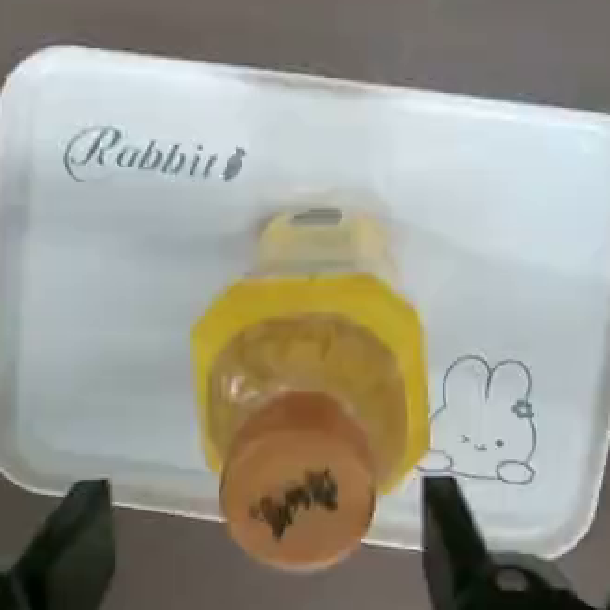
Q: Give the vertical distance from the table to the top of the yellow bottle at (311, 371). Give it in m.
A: 0.213 metres
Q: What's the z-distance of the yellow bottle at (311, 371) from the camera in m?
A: 0.161 metres
